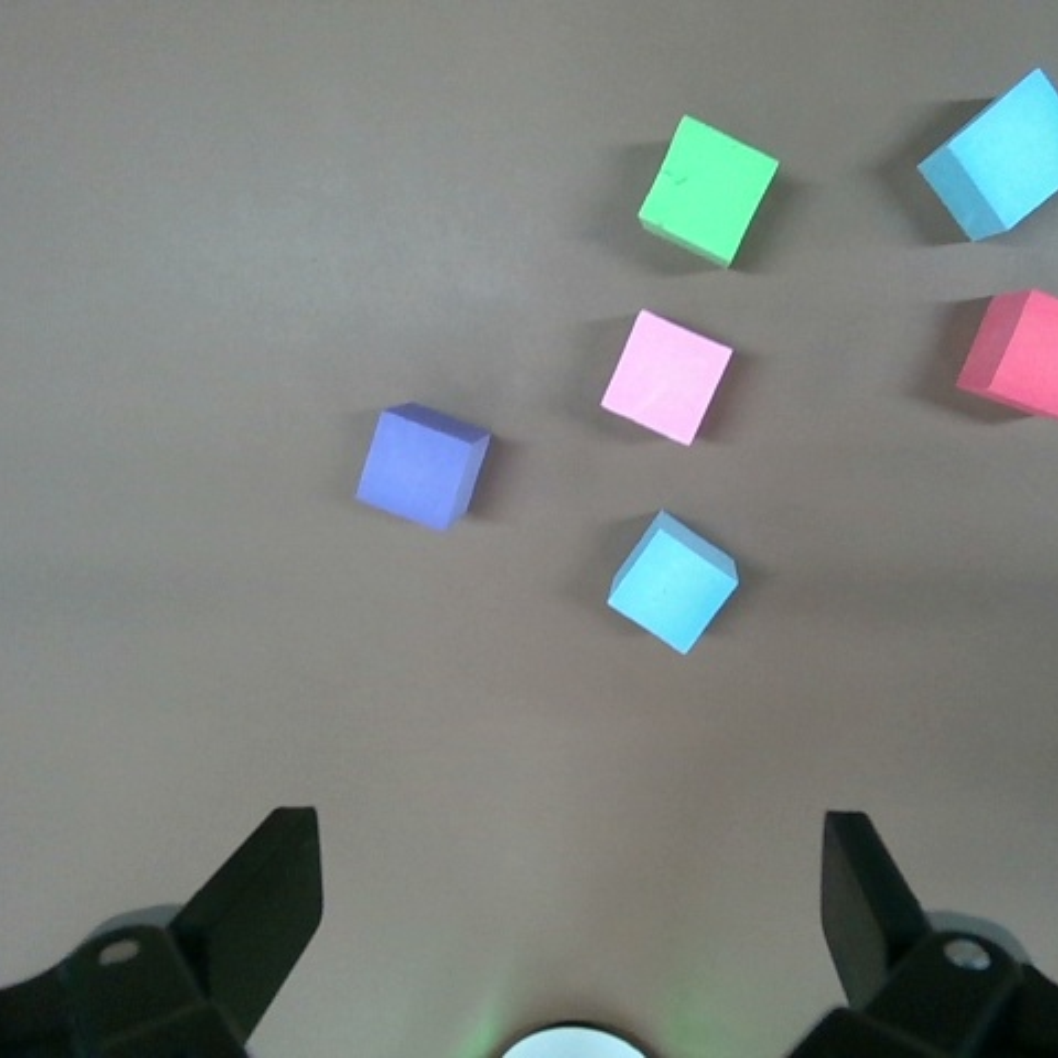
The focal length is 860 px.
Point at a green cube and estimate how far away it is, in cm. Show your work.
Location: (708, 190)
Opposite edges: (680, 246), (732, 137)
Size in pixels = sqrt((732 - 680)**2 + (246 - 137)**2) = 121 px
Actual size ~ 6.5 cm
Distance = focal length * actual size / size in pixels = 860 * 6.5 / 121 = 46.2 cm
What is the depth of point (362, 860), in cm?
66.5
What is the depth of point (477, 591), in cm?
60.8
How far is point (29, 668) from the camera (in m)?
0.640
